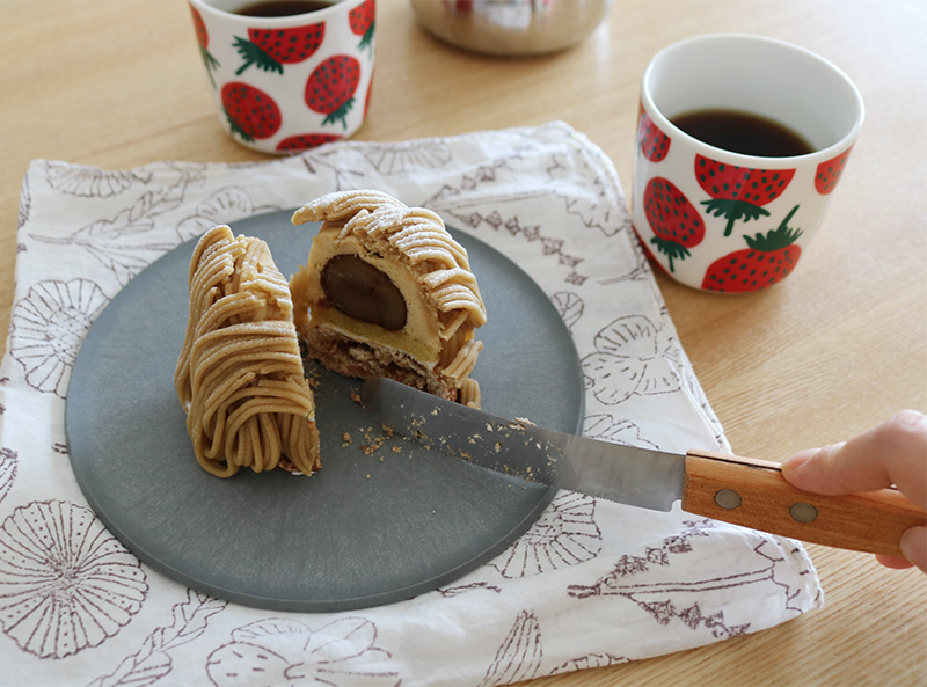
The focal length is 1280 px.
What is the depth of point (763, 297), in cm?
49.4
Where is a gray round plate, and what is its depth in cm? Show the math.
Position in the image: (358, 480)
Edges: (70, 455), (581, 424)
Size in pixels = sqrt((581 - 70)^2 + (455 - 424)^2) = 512 px
True size: about 16.9 cm
Distance = focal length * true size / size in pixels = 1280 * 16.9 / 512 = 42.2 cm
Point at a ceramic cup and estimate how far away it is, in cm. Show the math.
Position in the image: (724, 183)
Edges: (696, 287), (778, 42)
Size in pixels = sqrt((778 - 696)^2 + (287 - 42)^2) = 258 px
True size: about 9.6 cm
Distance = focal length * true size / size in pixels = 1280 * 9.6 / 258 = 47.6 cm
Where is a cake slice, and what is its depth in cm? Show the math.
Position in the image: (243, 362)
Edges: (223, 225), (260, 470)
Size in pixels = sqrt((260 - 223)^2 + (470 - 225)^2) = 248 px
True size: about 8.1 cm
Distance = focal length * true size / size in pixels = 1280 * 8.1 / 248 = 41.8 cm
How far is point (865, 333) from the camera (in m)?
0.479
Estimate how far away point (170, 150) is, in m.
0.553
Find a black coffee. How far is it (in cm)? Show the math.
Position in the image: (743, 133)
Edges: (671, 117), (814, 148)
Size in pixels = sqrt((814 - 671)^2 + (148 - 117)^2) = 146 px
True size: about 5.6 cm
Distance = focal length * true size / size in pixels = 1280 * 5.6 / 146 = 49.1 cm
